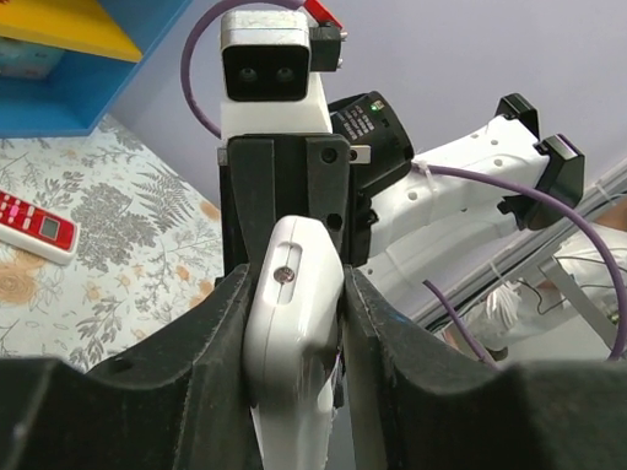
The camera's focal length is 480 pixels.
Which is at less depth: pixel x=574, y=7 or pixel x=268, y=222?
Answer:
pixel x=268, y=222
Tell me the distance from the viewpoint to pixel x=63, y=134.
Answer:
approx. 59 cm
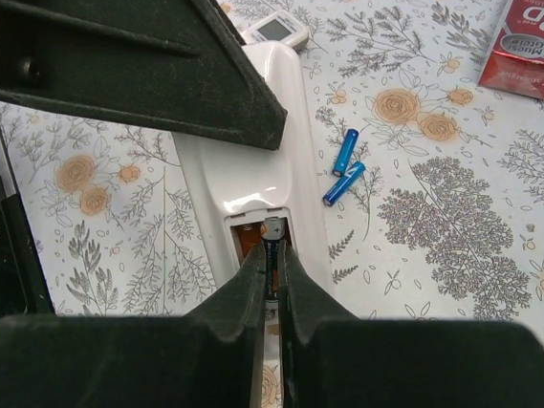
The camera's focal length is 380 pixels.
Which is at less depth: pixel x=337, y=195 or pixel x=246, y=195?
Answer:
pixel x=246, y=195
Tell me the distance from the viewpoint to pixel x=43, y=0.
Answer:
approx. 10 cm
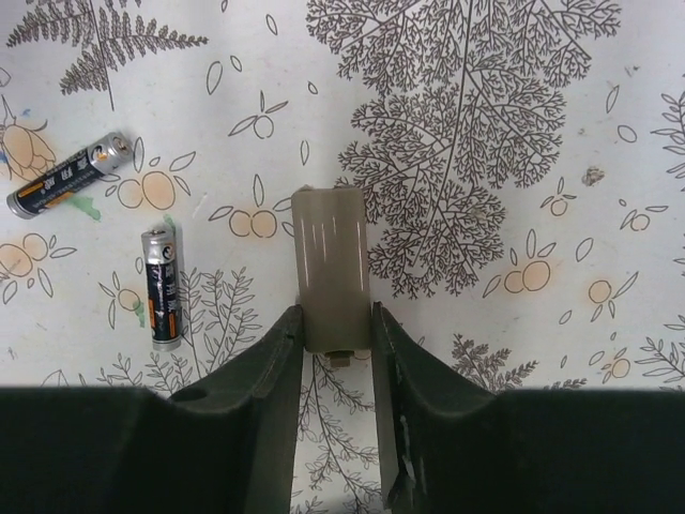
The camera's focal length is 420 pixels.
Tell me the distance from the viewpoint to pixel x=226, y=254.
Answer:
approx. 15 cm
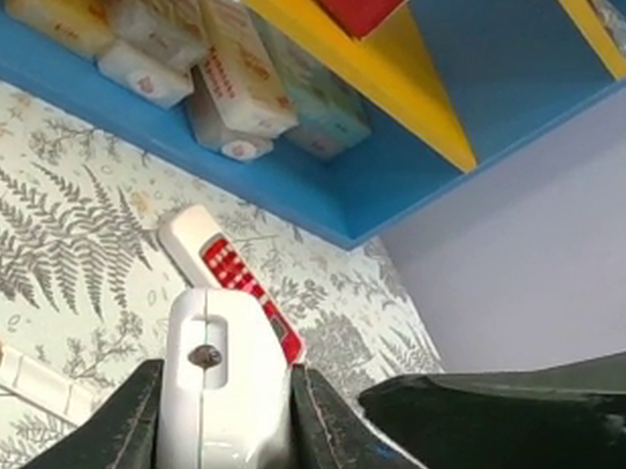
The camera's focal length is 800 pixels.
Tell me the distance from the viewpoint to pixel x=155, y=204.
Answer:
approx. 53 cm
